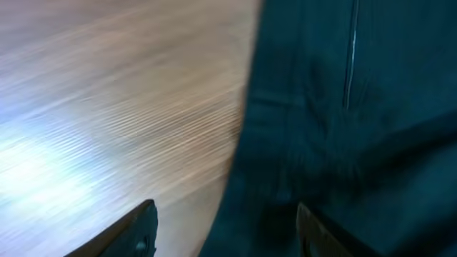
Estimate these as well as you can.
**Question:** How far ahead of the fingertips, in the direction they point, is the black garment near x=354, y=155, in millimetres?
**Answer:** Looks like 107 mm.

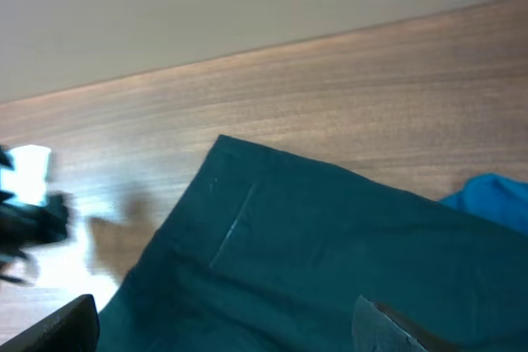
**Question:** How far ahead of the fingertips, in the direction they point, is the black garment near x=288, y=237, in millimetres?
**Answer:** Looks like 301 mm.

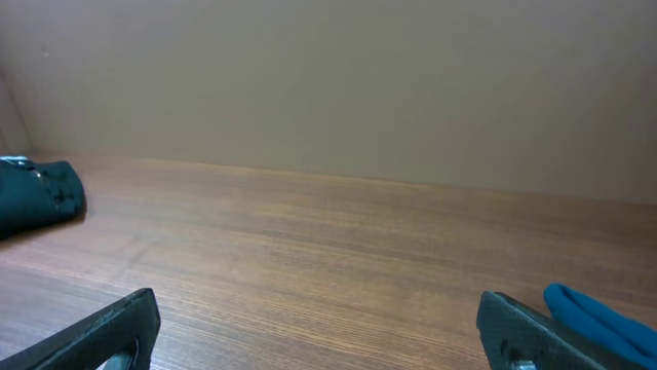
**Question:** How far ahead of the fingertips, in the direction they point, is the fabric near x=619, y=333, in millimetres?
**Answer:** Looks like 136 mm.

